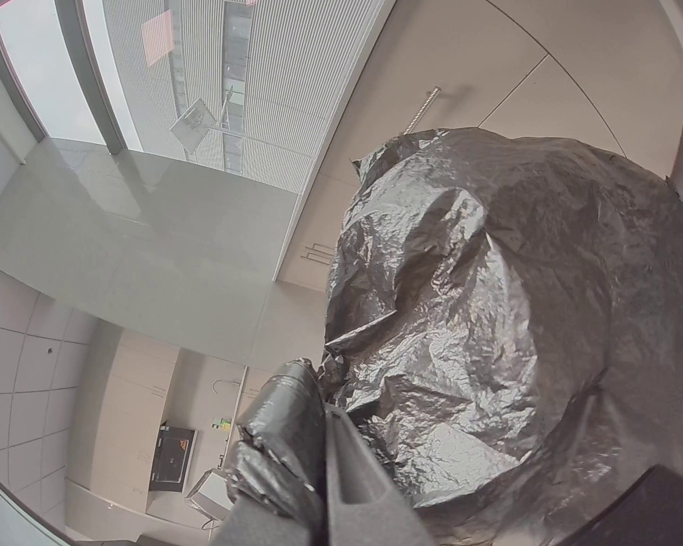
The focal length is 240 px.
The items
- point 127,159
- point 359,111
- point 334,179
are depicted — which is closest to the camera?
point 359,111

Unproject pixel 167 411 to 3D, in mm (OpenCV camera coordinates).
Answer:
(-1731, 1415, 1891)

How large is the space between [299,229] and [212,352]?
0.69 m

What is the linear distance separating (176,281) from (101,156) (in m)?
1.04

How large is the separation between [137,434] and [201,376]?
0.91 meters

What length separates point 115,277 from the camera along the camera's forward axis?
877mm

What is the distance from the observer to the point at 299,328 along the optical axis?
1.19 meters

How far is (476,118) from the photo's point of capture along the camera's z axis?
360 millimetres

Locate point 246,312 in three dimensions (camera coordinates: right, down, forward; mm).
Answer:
(-448, 188, 1099)

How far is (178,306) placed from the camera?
3.183 ft

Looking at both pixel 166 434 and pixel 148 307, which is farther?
pixel 166 434

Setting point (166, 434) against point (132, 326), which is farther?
point (166, 434)

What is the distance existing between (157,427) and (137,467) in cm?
49.9

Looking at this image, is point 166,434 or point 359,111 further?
point 166,434

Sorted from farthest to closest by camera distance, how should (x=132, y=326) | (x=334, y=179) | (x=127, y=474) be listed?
(x=127, y=474) → (x=132, y=326) → (x=334, y=179)

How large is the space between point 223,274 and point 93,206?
880 millimetres

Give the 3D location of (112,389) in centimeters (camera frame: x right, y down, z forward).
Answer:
(-221.9, 114.2, 162.7)

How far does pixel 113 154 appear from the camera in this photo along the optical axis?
1.04 m

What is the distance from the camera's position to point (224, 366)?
7.627 ft

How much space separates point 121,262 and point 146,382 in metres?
1.68

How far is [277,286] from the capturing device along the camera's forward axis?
121.3cm

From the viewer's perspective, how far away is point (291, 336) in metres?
1.16

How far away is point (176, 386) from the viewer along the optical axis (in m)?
2.06
